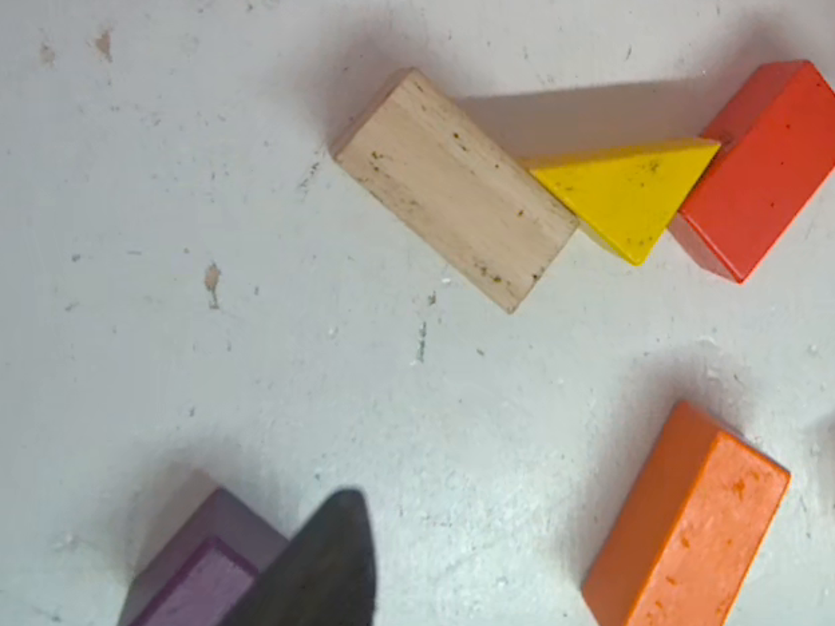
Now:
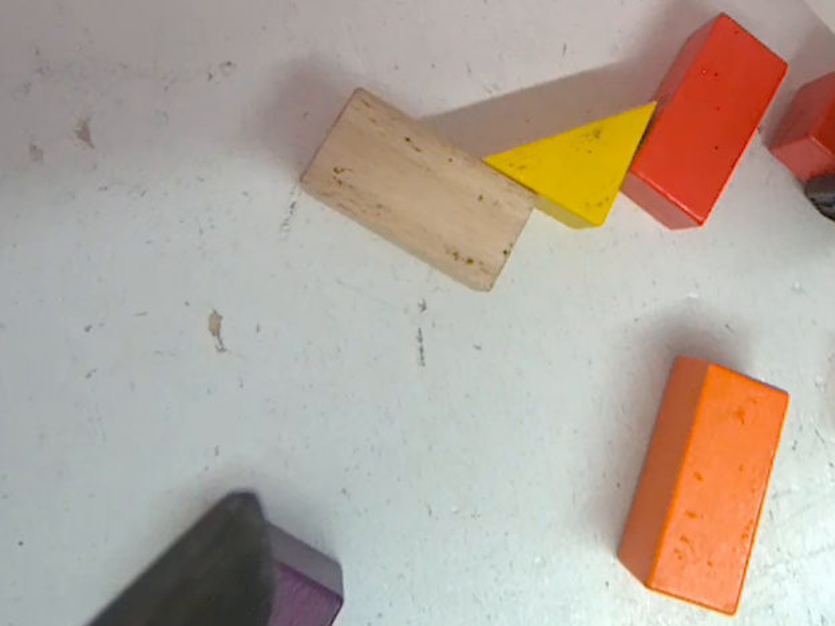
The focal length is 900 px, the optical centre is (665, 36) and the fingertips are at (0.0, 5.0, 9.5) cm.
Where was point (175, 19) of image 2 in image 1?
out of view
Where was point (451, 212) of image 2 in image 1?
[488, 223]
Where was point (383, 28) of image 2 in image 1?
out of view
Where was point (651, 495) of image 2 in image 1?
[629, 544]
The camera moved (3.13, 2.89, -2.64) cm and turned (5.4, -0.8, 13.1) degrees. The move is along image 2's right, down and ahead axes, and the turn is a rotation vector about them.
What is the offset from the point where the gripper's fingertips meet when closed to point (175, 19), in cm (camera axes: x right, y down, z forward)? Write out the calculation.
In image 1: out of view, so can't triangulate
Depth ≈ 26.4 cm
Right of the camera = (x − centre x) × depth ÷ focal length = (175 − 665) × 26.4 ÷ 900 = -14.4 cm
Down from the camera = (y − centre y) × depth ÷ focal length = (19 − 36) × 26.4 ÷ 900 = -0.5 cm
From the fingertips = (right, down, depth) − fingertips = (-14.4, -0.5, 26.4) − (0.0, 5.0, 9.5) = (-14.4, -5.5, 16.9) cm
Between the fingers? no
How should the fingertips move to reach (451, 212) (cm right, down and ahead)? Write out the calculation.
In image 1: (488, 223)
Lens distortion: small
Without the rotation = (488, 223) rotated by (-5.4, 0.8, -13.1) degrees = (554, 347)
Shift in y = 347 − 212 = 135 px
Pixels from centre = 347 − 36 = 311 px
Depth = (focal length × move down − pixels from centre × move ahead) ÷ shift = (900 × 2.89 − 311 × (-2.64)) ÷ 135 = (2601 − (-821.04)) ÷ 135 = 3422.04 ÷ 135 = 25.3 cm
Right of the camera ≈ -6.0 cm
Down from the camera ≈ 4.6 cm
From the fingertips = (right, down, depth) − fingertips = (-6.0, 4.6, 25.3) − (0.0, 5.0, 9.5) = (-6.0, -0.4, 15.8) cm
Between the fingers? no
